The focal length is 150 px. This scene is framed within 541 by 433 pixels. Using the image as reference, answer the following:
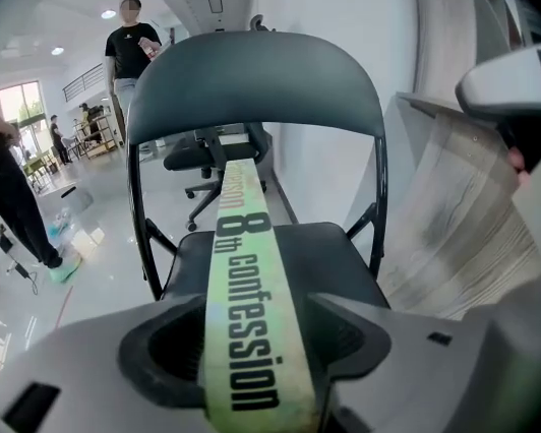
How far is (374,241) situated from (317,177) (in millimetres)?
389

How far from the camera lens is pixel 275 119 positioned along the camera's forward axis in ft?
0.738

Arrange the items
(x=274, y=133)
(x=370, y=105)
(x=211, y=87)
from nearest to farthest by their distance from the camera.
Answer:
(x=211, y=87), (x=370, y=105), (x=274, y=133)

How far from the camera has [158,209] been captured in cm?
102.7

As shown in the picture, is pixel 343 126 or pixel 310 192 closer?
pixel 343 126

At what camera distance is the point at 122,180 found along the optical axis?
1.104m

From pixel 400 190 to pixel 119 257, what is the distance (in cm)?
134.0

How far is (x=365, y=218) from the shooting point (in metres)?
0.292

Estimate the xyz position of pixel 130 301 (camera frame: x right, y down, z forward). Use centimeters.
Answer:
(-66.7, 41.0, 50.6)

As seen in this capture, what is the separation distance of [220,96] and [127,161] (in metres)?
0.177

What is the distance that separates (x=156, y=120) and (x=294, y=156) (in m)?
0.740

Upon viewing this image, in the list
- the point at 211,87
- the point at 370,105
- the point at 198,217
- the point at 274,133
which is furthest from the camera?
the point at 274,133

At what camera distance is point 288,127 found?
85.1 cm

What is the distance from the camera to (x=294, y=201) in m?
0.909

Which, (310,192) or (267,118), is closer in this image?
(267,118)

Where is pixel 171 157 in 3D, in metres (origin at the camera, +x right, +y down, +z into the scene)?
(-0.477, -0.295, 0.633)

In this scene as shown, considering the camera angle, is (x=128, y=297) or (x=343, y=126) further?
(x=128, y=297)

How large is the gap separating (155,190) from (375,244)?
1636 millimetres

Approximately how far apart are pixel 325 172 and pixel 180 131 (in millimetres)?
481

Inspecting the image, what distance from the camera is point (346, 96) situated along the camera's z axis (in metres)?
0.204

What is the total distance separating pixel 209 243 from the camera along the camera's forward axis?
0.305 metres

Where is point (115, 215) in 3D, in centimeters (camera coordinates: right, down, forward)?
(-133.0, -1.5, 95.3)

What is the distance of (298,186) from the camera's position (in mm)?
823
